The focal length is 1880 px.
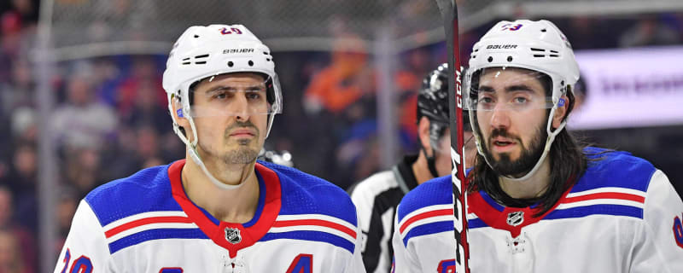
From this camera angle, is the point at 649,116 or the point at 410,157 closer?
the point at 410,157

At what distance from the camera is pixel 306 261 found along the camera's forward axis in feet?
17.0

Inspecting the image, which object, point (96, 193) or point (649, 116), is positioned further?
point (649, 116)

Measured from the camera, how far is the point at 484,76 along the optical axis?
526 cm

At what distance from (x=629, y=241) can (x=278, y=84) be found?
114 centimetres

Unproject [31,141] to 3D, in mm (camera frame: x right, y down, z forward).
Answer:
(-1783, 27, 10773)

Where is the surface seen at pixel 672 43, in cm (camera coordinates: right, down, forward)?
(218, -61, 1234)

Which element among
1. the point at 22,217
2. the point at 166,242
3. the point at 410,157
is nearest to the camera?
the point at 166,242

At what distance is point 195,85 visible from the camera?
520 centimetres

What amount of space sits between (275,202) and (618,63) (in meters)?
7.47

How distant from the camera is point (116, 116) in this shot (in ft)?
37.2

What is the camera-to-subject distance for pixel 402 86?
11648mm

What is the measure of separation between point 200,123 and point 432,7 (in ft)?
24.9

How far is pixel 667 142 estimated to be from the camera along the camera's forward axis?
40.0ft

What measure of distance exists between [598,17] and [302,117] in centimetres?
203

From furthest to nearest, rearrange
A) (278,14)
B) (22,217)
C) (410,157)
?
(278,14) > (22,217) > (410,157)

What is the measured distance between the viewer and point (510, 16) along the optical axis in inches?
443

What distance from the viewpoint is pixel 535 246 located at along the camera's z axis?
16.8 feet

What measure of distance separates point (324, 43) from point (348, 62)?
1.10ft

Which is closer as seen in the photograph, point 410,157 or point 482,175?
point 482,175

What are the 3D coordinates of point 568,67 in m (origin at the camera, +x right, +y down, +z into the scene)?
(0.64, -0.19, 5.26)

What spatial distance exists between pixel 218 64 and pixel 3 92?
575 cm

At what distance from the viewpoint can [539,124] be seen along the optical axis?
17.0 ft
